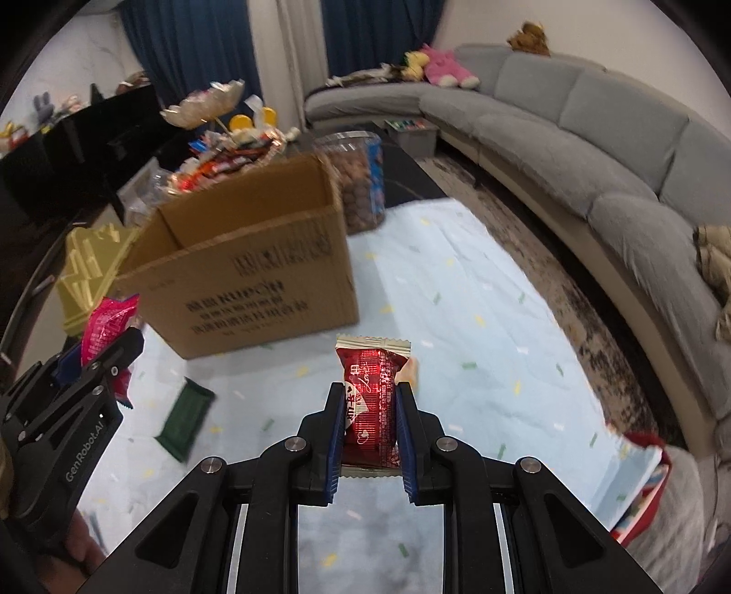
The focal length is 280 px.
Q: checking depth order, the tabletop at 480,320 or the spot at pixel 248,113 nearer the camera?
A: tabletop at 480,320
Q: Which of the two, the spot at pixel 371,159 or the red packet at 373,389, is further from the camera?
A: spot at pixel 371,159
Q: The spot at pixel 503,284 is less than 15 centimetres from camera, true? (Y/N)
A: N
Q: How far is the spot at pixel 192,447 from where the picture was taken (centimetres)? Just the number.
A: 23.3
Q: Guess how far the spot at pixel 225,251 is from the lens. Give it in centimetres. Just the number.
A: 19.8
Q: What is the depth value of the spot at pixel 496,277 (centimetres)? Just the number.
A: 33.7
